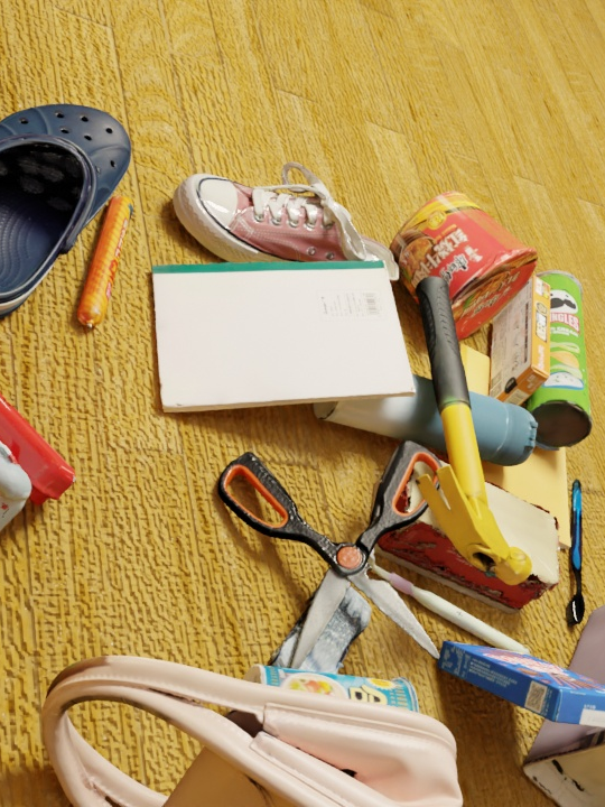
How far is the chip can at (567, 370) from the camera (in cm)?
113.5
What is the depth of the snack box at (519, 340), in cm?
109.9
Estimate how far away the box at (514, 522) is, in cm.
90.9
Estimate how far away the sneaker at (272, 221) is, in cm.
98.7
